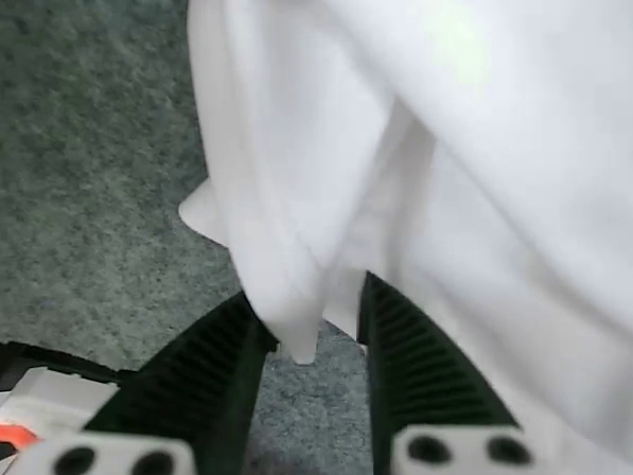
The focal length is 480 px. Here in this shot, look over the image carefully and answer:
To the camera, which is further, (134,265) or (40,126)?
(134,265)

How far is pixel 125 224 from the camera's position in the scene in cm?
15.1

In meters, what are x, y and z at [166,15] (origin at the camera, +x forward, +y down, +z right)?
(0.110, -0.051, -0.034)

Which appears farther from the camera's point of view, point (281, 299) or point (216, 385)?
point (281, 299)

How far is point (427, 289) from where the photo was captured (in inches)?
5.37

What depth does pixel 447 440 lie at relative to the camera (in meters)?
0.079

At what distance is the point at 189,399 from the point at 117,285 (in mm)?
91

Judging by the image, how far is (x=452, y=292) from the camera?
0.136 m

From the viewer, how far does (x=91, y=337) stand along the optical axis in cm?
18.7

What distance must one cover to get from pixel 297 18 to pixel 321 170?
0.110ft

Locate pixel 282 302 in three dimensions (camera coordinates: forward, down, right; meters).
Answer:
(0.125, 0.017, -0.009)

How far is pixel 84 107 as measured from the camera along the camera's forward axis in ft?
0.417

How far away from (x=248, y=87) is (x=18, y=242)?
0.347 ft

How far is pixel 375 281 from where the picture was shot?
5.08 inches

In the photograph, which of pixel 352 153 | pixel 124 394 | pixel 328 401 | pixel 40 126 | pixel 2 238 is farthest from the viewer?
pixel 328 401

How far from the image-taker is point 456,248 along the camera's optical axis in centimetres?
12.7

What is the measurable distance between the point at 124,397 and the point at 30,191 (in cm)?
8.8
